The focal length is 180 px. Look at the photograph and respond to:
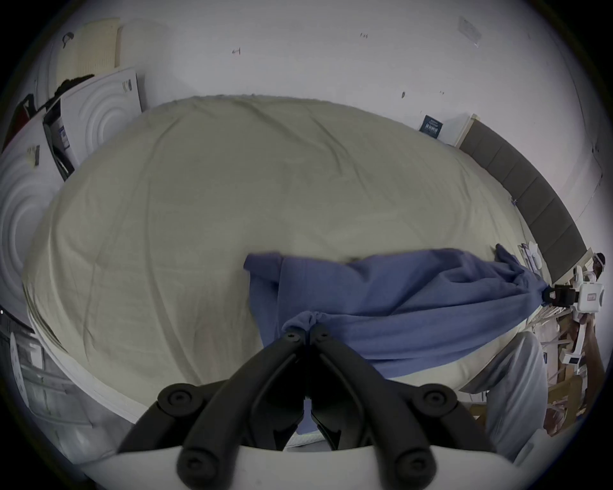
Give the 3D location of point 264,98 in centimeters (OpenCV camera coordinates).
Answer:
(-18.4, -65.1, 61.4)

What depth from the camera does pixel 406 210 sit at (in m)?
0.266

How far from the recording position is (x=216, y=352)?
12.1 cm

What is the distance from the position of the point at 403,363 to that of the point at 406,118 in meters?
1.331

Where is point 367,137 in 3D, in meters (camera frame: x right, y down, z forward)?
(0.173, -0.312, 0.443)

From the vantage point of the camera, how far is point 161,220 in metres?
0.180

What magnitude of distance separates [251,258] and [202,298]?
6.1cm

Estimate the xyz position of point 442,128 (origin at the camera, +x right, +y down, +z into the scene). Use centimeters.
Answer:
(98.3, -85.6, 88.7)

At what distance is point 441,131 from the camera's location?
910 millimetres

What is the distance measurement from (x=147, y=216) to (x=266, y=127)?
1.076ft

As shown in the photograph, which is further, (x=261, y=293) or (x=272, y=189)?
(x=272, y=189)

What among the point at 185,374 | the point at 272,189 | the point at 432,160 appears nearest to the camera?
the point at 185,374

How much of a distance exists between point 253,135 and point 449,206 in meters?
0.460

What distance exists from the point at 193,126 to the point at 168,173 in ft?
0.773

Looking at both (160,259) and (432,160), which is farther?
(432,160)

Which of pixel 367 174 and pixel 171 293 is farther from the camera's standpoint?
pixel 367 174

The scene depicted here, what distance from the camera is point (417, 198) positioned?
298 millimetres

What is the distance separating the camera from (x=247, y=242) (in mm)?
185

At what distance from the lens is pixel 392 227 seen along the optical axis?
0.776 feet

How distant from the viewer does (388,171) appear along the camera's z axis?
334 millimetres

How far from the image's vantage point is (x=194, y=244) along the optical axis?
172mm

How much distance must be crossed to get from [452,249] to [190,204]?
1.301 feet

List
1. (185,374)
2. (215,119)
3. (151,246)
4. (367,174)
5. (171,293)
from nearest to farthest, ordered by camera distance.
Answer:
1. (185,374)
2. (171,293)
3. (151,246)
4. (367,174)
5. (215,119)
